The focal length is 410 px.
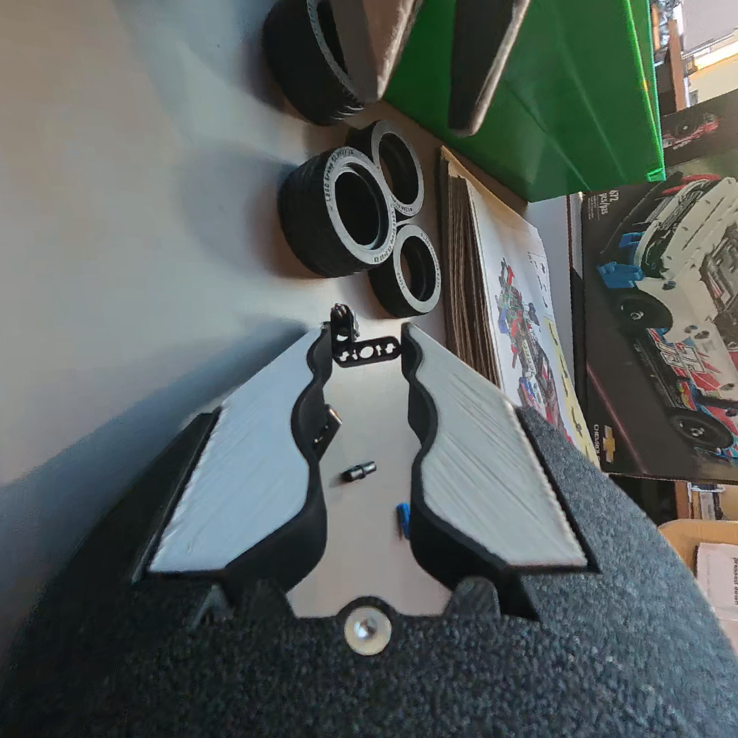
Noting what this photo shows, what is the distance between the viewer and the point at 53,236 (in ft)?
0.308

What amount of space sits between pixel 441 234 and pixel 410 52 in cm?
9.2

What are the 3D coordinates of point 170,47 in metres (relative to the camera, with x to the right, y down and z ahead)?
(-0.058, -0.094, 0.119)

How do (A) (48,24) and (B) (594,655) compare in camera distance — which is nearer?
(B) (594,655)

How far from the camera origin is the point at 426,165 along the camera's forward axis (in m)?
0.233

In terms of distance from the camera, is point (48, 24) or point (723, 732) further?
point (48, 24)

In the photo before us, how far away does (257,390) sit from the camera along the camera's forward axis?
0.101 metres

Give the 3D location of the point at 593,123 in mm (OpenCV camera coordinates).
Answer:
(127, -139, 230)

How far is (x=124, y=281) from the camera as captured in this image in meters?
0.105

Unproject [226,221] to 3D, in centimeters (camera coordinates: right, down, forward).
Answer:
(-4.5, -4.6, 12.9)

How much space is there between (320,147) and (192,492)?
0.145 metres

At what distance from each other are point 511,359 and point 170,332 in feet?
0.614

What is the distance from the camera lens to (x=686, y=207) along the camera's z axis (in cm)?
49.2

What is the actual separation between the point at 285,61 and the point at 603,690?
18.3 centimetres

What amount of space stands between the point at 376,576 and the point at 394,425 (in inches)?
2.55

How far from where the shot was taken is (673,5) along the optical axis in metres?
3.493

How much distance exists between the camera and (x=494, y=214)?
0.293m

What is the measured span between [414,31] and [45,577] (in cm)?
20.8

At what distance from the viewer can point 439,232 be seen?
0.240 m

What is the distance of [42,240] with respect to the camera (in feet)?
0.301
